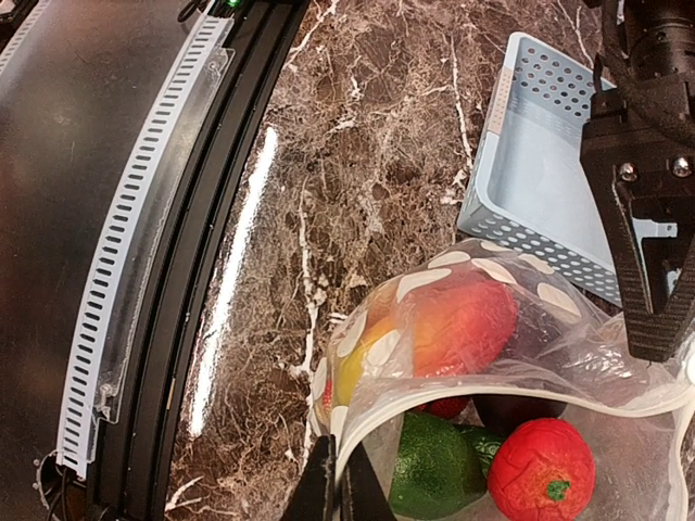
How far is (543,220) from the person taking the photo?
1.104 feet

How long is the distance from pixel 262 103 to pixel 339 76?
0.087 m

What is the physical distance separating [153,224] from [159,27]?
270mm

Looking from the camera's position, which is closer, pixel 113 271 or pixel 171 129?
pixel 113 271

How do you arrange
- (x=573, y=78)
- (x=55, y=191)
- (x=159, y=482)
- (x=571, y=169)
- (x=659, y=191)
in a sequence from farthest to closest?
(x=571, y=169), (x=55, y=191), (x=573, y=78), (x=159, y=482), (x=659, y=191)

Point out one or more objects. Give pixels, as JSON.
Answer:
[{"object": "red tomato", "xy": [542, 468]}]

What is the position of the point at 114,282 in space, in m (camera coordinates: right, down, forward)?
(-0.208, 0.020, 0.306)

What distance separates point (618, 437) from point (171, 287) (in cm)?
48.7

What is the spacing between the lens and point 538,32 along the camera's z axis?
40.1 cm

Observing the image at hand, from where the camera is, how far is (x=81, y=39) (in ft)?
1.198

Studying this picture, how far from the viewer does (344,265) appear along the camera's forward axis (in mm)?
321

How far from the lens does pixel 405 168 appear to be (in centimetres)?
34.3

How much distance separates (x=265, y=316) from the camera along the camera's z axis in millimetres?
309

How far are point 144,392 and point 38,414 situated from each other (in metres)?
0.140

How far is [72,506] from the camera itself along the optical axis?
25.5cm

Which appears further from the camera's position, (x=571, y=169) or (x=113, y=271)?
(x=571, y=169)

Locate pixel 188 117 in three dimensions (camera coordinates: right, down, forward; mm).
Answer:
(-153, -147, 343)

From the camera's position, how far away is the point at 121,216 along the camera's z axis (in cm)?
31.9
